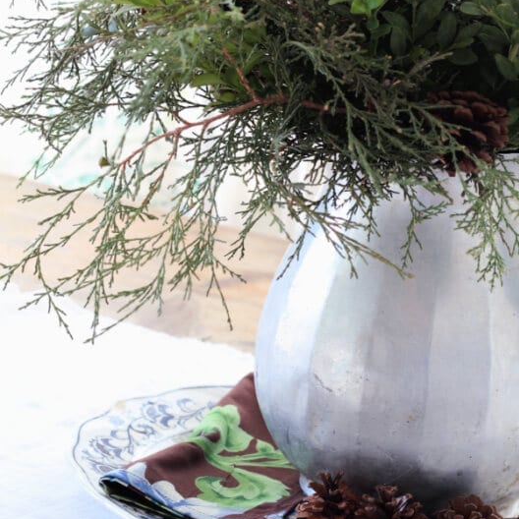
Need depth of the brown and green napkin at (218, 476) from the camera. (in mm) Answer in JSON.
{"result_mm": 965}
